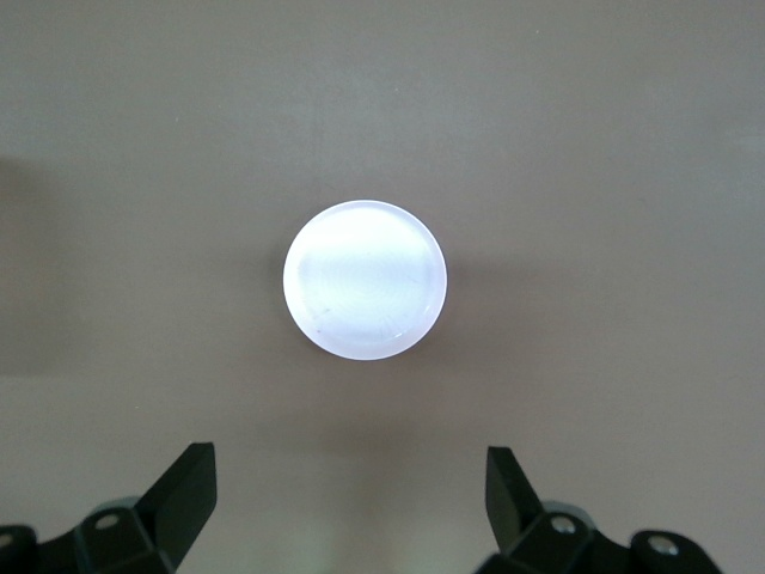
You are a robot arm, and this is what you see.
Can you tell whether the white plate at (365, 268) is broader than 16 inches? Return a boolean.
False
Estimate depth: the white plate at (365, 268). Give it in inches.
21.1 inches.
